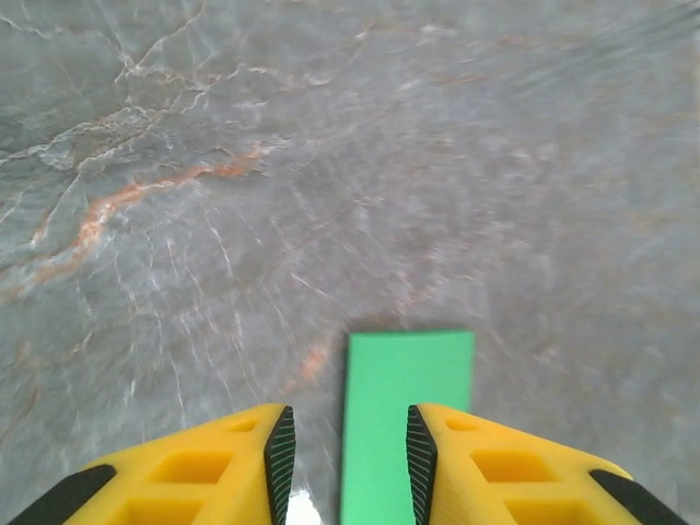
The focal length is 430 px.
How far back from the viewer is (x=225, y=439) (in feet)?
0.238

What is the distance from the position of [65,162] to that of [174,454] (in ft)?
0.444

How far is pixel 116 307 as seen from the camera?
0.543 feet

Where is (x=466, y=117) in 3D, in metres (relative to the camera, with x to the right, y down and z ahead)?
(0.080, -0.096, 0.282)

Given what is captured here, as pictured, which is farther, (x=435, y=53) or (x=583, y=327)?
(x=583, y=327)

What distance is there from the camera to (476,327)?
280 millimetres

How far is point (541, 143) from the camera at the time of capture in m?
0.330

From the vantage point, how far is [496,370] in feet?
0.953

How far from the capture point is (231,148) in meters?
0.193

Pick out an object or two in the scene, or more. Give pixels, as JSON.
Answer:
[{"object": "green strip", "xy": [405, 404]}]

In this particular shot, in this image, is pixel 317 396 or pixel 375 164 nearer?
pixel 317 396

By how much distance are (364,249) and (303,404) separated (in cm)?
8.5

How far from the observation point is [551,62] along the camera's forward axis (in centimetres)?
34.2

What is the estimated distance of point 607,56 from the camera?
0.395m

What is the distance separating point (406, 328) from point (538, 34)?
0.259 metres

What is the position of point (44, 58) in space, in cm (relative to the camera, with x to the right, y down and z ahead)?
(-10.9, -7.5, 15.5)

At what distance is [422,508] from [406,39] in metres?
0.250

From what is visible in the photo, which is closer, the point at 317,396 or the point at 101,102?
the point at 101,102
